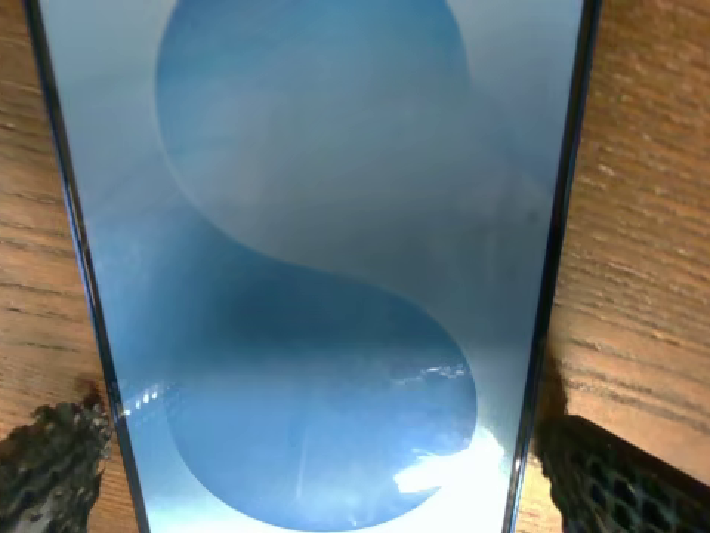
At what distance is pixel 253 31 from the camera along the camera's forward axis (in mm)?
66

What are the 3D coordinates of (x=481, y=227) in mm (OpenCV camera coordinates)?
(20, -6, 79)

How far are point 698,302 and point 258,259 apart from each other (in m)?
0.082

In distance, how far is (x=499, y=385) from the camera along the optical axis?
9.0 centimetres

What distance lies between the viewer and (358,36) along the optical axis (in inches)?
2.65

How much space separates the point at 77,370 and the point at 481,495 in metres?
0.084

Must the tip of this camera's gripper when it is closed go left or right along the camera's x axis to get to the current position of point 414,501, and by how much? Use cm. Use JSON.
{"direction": "right", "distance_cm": 1.7}

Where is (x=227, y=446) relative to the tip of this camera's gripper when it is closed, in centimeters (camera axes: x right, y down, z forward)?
(-1.9, 0.0, -0.7)

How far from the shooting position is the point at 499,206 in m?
0.078

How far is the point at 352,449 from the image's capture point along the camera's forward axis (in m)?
0.090

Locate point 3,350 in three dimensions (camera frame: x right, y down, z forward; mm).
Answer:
(-67, 16, 88)

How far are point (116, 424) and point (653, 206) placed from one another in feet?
0.347

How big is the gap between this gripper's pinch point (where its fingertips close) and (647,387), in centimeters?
6.5

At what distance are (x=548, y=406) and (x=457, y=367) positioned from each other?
0.025 meters

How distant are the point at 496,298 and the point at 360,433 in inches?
1.37

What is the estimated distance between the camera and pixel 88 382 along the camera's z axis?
0.299ft

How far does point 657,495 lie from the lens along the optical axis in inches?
2.83

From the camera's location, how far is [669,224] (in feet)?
0.284

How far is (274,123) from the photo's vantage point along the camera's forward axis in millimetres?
71

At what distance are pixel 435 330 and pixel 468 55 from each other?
0.044 meters

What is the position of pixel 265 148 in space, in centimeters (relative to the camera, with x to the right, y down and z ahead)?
(-1.4, -1.8, 7.2)
